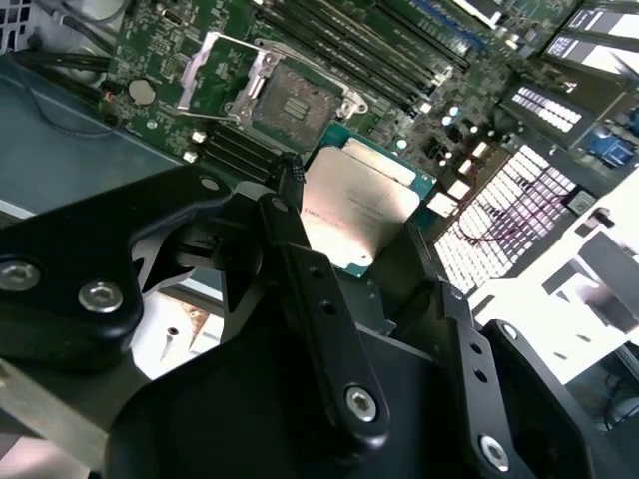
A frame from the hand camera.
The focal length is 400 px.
Question: distance from camera to the socket near (295,100)? No need to be exact.
Answer: 32 cm

Question: So which is further, point (291,262) or the cpu near (359,205)?
Answer: the cpu near (359,205)

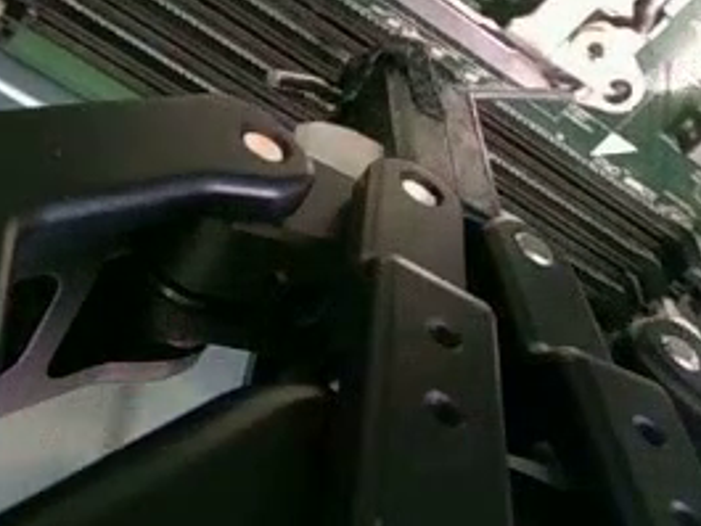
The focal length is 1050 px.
Question: distance from camera to point (474,22)? No need to be exact.
Answer: 19 cm

Question: So which is further, point (625,263) or point (593,43)?
Answer: point (625,263)

